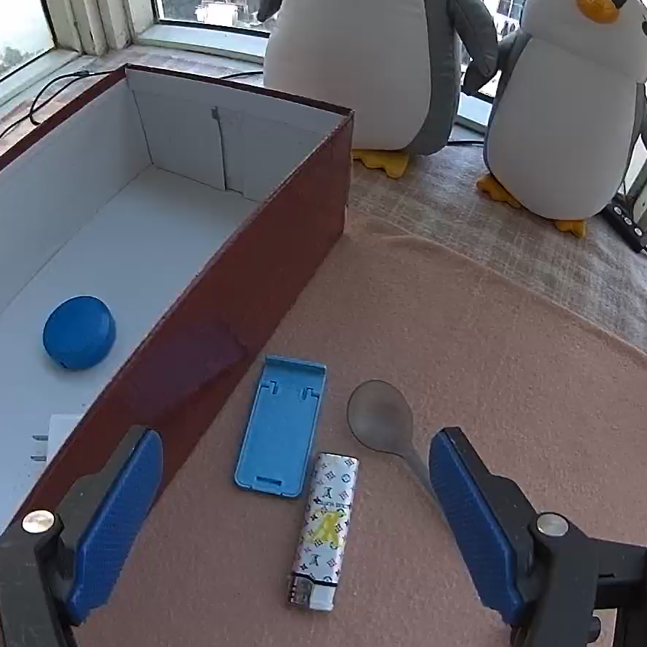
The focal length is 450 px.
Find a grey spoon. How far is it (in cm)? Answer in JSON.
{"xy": [382, 417], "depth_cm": 24.4}
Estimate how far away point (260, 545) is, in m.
0.207
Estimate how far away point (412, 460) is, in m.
0.226
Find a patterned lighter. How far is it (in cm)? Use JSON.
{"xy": [325, 531], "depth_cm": 20.2}
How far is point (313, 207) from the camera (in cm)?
24.2
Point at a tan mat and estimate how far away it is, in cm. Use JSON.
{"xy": [510, 361], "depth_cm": 26.4}
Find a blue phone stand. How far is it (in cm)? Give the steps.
Position in the image: (282, 422)
Edge pixels: (247, 419), (315, 434)
Span in the image = sqrt((315 - 247)**2 + (434 - 419)**2) = 70 px
Actual span ~ 3.8 cm
Depth = focal length * actual span / span in the image = 450 * 3.8 / 70 = 24.4 cm
